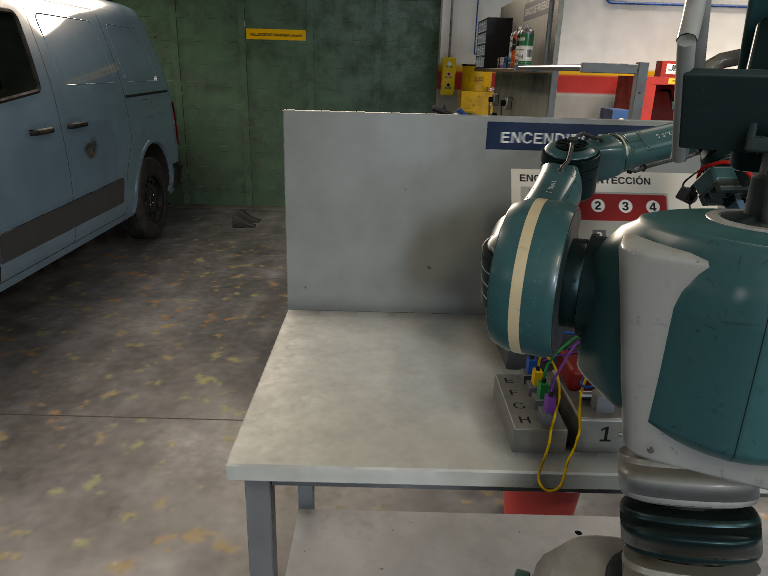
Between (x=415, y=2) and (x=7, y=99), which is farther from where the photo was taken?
(x=415, y=2)

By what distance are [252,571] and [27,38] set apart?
3.352 m

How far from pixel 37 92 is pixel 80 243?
933 millimetres

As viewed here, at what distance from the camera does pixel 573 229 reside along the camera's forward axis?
0.683 m

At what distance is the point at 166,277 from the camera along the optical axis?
417.3 cm

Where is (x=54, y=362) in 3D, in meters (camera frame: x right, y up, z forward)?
(-1.567, -0.354, 2.959)

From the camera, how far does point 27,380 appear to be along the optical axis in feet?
9.144

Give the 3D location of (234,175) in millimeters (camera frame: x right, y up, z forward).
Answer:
(-1487, 1119, 6189)

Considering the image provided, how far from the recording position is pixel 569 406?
3.300ft

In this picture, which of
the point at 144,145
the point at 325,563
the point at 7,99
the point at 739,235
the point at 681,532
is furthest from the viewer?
the point at 144,145

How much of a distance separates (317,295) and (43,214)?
248.6cm

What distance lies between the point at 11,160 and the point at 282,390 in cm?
262.0

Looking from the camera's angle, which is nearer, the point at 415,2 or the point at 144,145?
the point at 144,145

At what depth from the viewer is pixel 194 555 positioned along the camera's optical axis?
182.4 cm

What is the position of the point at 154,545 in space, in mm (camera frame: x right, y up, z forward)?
(-685, -769, 1857)

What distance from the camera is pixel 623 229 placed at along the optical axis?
0.622m

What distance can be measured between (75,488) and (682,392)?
209.8cm

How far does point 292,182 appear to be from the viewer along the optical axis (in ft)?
4.637

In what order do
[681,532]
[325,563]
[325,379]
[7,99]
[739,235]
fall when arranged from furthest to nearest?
1. [7,99]
2. [325,563]
3. [325,379]
4. [681,532]
5. [739,235]

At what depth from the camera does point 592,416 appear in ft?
3.161

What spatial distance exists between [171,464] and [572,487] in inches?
66.93

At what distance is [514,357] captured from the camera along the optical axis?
1.234 m

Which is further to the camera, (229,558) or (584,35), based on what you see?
(584,35)
